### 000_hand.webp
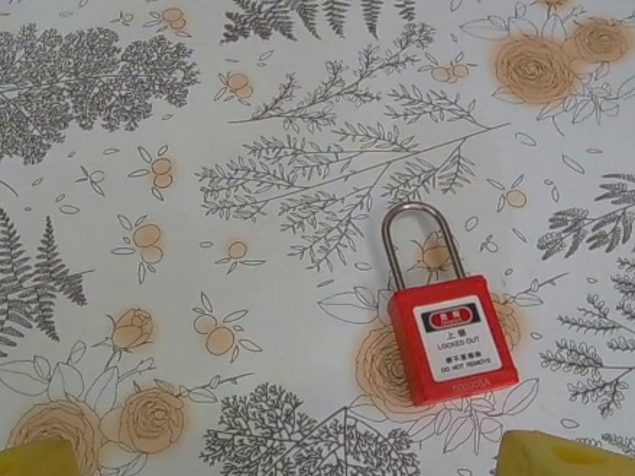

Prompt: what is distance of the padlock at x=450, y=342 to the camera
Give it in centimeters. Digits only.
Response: 22.3

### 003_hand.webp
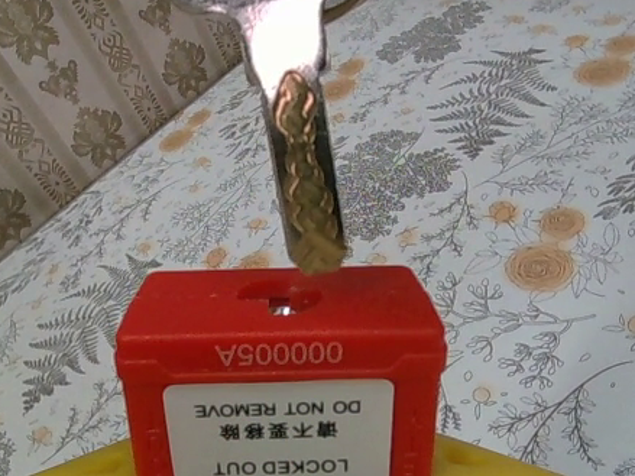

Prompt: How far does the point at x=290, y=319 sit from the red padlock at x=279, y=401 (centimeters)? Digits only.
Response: 1.0

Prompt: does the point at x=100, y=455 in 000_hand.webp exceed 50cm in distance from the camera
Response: Nope

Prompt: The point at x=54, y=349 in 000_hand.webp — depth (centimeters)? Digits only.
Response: 23.4

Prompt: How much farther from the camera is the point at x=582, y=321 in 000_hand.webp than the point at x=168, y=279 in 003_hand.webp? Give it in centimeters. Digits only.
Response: 17.3

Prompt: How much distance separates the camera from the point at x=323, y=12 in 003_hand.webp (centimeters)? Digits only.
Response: 6.3

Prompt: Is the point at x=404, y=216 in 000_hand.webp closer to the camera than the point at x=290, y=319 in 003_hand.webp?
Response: Nope

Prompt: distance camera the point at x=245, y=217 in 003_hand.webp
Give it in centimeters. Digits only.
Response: 48.4

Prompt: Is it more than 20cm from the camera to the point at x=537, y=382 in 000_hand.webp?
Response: Yep

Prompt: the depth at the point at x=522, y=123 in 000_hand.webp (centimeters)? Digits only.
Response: 28.9

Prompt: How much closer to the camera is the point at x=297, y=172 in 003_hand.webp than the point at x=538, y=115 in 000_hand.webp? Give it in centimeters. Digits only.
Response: 22.7

